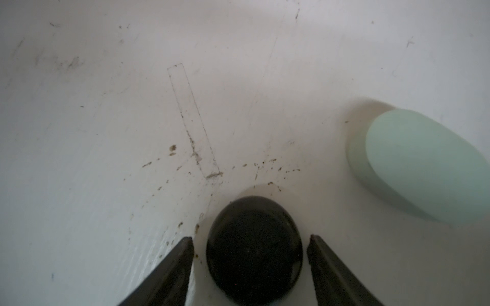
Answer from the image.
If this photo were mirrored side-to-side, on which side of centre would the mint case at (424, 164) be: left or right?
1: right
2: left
2
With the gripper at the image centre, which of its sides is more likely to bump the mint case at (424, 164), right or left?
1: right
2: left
1
